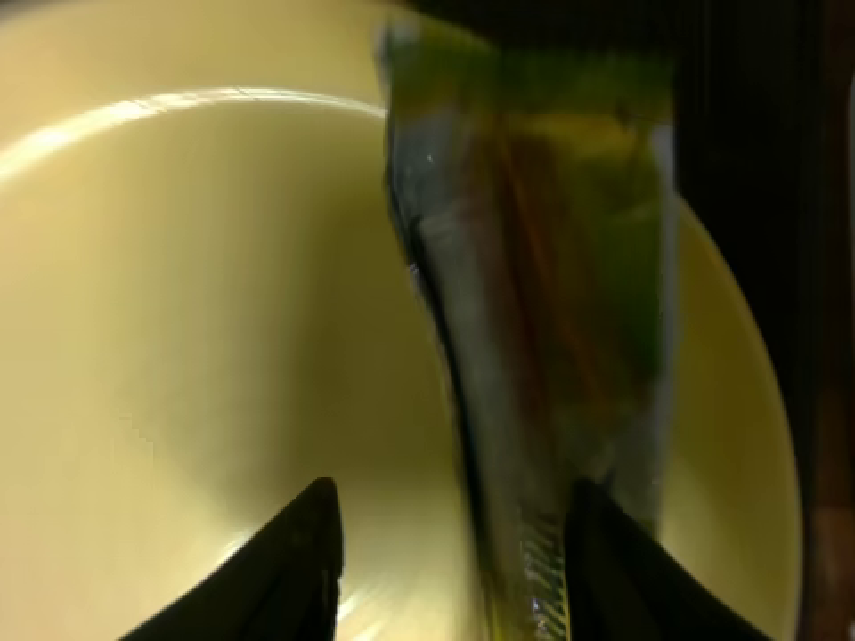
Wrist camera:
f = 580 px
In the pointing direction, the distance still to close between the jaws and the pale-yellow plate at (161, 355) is 3.0 centimetres.
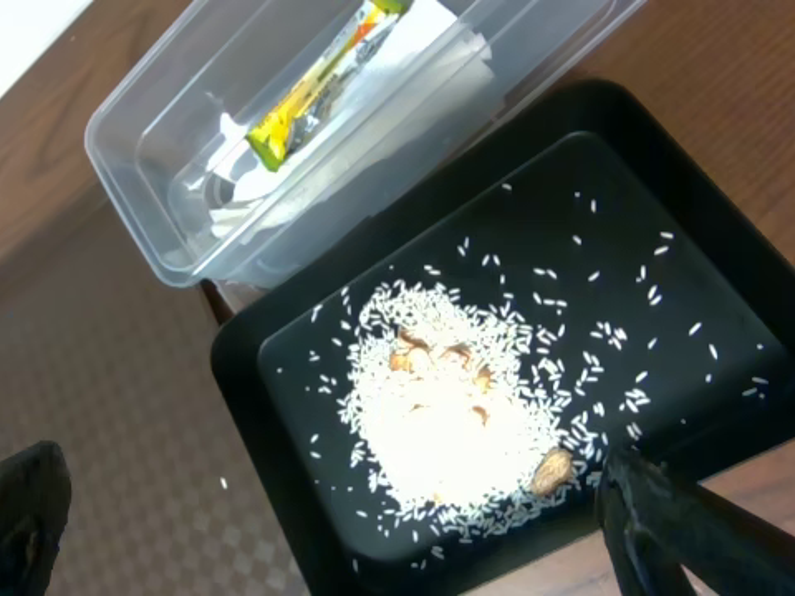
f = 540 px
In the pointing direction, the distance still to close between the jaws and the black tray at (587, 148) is 23.6 centimetres.
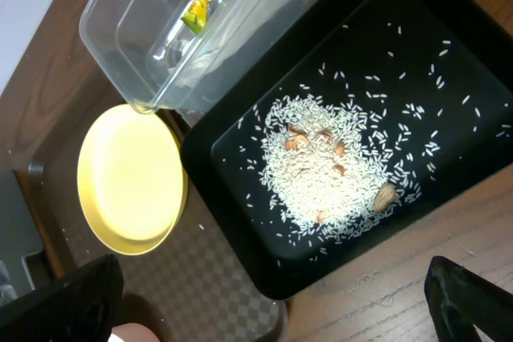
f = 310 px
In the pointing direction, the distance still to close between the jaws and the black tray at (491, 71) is 17.4 centimetres.
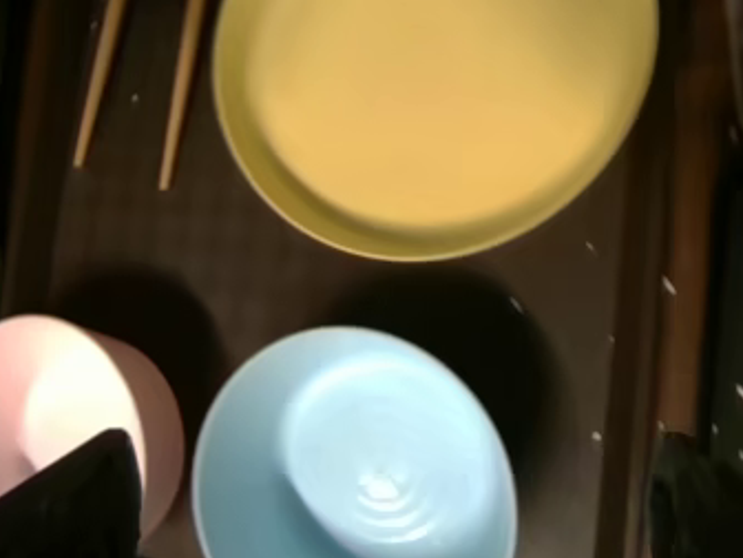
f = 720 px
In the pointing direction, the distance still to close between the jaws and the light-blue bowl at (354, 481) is 15.5 centimetres.
